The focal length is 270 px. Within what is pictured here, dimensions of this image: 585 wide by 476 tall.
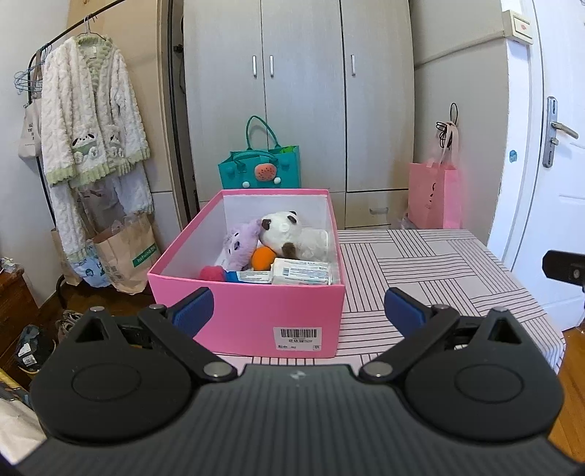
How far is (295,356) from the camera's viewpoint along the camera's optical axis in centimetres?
28.5

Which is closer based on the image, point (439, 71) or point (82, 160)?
point (82, 160)

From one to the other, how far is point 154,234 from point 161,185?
301 millimetres

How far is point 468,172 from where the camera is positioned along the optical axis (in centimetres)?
78.8

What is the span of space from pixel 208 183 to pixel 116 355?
48.29 inches

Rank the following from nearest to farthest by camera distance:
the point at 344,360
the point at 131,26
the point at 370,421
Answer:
the point at 370,421, the point at 344,360, the point at 131,26

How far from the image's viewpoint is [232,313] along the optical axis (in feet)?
0.863

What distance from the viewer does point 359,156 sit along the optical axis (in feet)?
3.974

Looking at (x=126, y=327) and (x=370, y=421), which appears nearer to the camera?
(x=370, y=421)

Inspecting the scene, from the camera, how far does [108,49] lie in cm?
80.2

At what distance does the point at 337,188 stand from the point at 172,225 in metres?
0.901

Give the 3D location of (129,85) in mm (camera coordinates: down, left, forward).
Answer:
(-654, 769, 974)

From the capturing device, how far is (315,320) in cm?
25.8

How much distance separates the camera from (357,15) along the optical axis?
0.928 m

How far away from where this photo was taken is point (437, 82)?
0.918m

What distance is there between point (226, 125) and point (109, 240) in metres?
0.740

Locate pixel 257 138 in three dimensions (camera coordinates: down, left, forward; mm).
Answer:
(-382, 165, 1141)

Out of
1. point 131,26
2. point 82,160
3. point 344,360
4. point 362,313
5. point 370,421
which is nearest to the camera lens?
point 370,421

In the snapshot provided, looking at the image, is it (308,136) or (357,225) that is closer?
(308,136)

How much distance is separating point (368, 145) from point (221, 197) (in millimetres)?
899

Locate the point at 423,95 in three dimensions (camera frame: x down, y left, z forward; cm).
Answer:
(-61.4, -59.9, 107.7)

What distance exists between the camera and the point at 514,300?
1.091ft

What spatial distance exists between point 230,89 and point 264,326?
1064 millimetres
